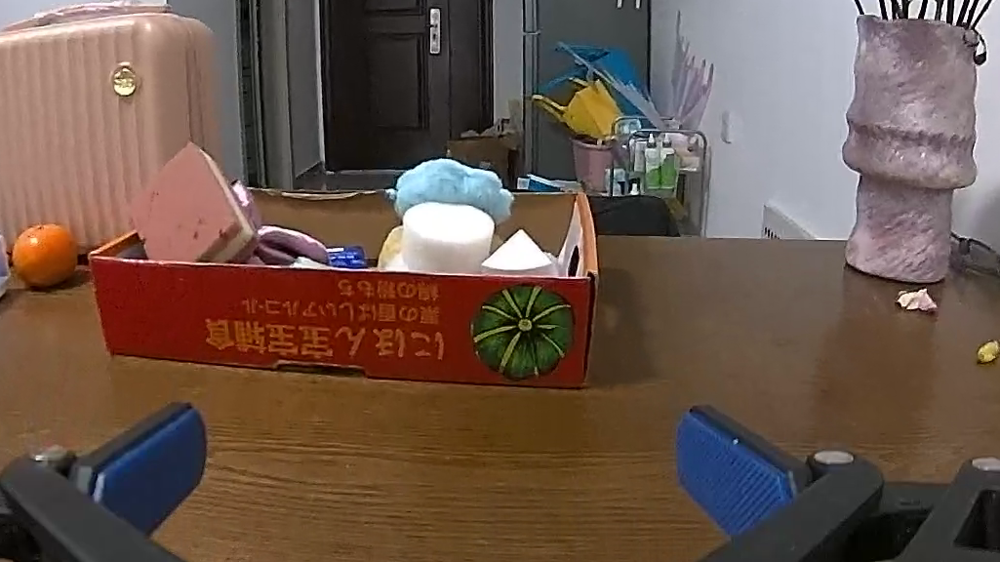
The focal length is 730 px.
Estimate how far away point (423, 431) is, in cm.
38.1
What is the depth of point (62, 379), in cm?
42.9
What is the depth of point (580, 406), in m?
0.403
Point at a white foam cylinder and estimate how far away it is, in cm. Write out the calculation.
Pixel: (444, 237)
Edges: (403, 235), (493, 240)
Apparent size = sqrt((493 - 403)**2 + (240 - 235)**2) = 90 px
Real size ~ 5.8 cm
Depth = focal length * real size / apparent size = 730 * 5.8 / 90 = 47.0 cm
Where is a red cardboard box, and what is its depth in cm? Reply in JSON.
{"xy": [488, 330], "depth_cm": 41.7}
